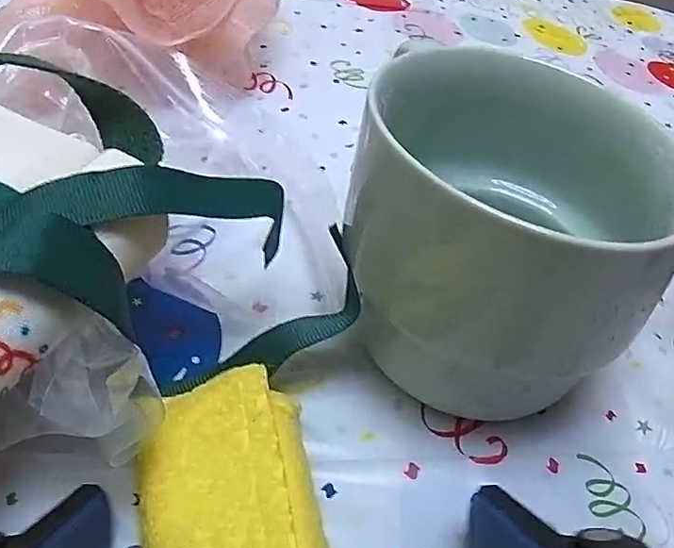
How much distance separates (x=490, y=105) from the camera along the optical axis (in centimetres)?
19.9

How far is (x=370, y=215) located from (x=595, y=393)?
9.5 cm

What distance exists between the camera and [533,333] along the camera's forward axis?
0.496 feet

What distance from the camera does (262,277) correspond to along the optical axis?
22.0 centimetres

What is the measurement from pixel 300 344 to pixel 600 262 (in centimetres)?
8.3

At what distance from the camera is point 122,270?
148mm

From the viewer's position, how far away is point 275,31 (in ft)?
1.16

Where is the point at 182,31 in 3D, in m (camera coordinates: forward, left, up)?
(0.261, 0.059, 0.095)

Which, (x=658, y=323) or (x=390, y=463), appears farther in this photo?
(x=658, y=323)

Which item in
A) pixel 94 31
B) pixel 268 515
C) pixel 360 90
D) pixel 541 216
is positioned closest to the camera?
pixel 268 515

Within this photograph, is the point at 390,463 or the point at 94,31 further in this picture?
the point at 94,31

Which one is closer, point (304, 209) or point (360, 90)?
point (304, 209)

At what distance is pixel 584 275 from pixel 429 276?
34mm

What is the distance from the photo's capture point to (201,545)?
0.13m

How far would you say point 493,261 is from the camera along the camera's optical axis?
14.1cm

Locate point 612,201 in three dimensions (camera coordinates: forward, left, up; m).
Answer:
(0.191, -0.079, 0.022)

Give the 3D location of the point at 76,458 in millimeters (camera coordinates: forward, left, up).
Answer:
(162, 64, -45)

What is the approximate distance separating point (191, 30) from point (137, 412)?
172 millimetres

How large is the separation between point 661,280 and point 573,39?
1.033 ft

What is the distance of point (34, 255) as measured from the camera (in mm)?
133

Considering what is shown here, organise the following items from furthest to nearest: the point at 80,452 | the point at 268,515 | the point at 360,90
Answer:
the point at 360,90 → the point at 80,452 → the point at 268,515

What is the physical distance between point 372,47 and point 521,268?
0.25 m

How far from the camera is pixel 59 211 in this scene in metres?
0.14
